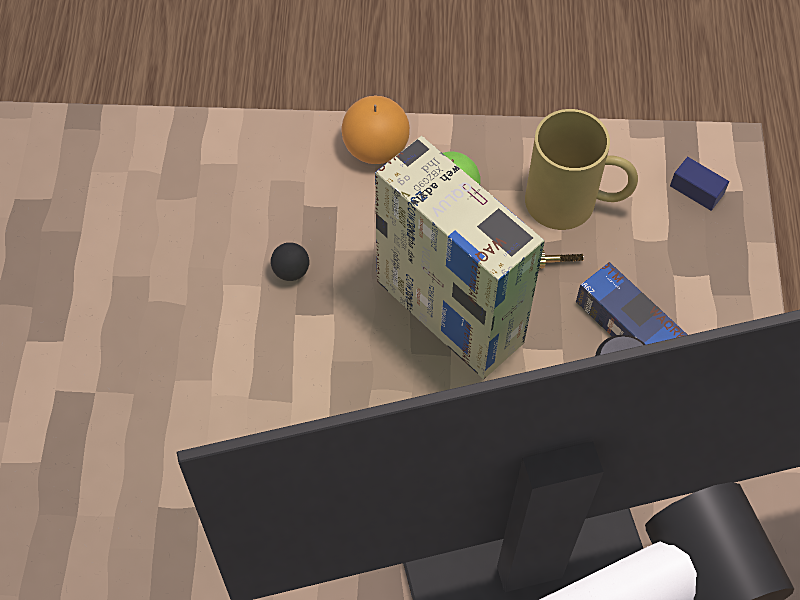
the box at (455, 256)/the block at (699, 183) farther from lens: block
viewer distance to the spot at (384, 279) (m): 1.36
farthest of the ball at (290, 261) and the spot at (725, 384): ball at (290, 261)
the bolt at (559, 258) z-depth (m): 1.38
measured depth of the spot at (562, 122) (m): 1.36
